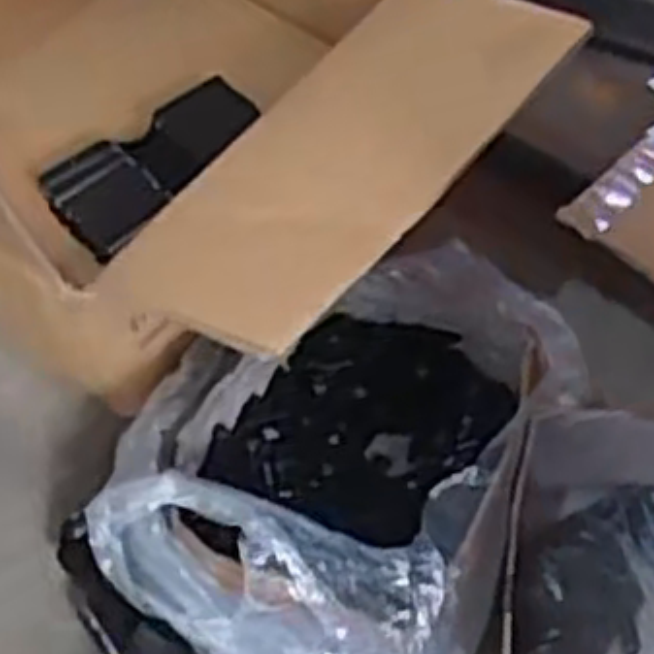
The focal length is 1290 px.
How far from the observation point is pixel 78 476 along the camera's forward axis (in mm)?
751

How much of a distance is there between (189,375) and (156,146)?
14.9cm

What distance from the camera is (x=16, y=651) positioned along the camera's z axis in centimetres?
70.6

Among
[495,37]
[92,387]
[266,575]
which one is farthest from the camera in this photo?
[92,387]

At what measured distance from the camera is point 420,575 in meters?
0.597

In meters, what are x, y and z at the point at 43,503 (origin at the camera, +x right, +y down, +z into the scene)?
(-0.161, 0.101, 0.744)

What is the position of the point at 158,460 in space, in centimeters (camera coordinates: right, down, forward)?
(-8.5, 6.8, 65.8)

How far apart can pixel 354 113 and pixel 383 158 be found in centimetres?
4.2

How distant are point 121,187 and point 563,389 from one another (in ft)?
0.929

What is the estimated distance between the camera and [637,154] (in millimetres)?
821

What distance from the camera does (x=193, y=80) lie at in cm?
83.3

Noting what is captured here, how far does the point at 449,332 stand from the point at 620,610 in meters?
0.181

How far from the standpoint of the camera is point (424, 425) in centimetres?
74.8

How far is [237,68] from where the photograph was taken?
832 millimetres

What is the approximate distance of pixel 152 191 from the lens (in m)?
0.761

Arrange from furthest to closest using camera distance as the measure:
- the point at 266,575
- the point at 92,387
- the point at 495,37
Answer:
1. the point at 92,387
2. the point at 495,37
3. the point at 266,575

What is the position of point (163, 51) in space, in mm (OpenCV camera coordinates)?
(-104, -176, 839)

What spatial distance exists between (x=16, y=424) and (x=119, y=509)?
15.6cm

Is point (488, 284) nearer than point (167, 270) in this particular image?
No

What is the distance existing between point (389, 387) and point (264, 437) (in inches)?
3.21

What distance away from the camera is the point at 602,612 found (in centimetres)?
66.9

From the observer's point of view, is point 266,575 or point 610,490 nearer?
point 266,575

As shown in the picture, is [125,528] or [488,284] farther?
[488,284]
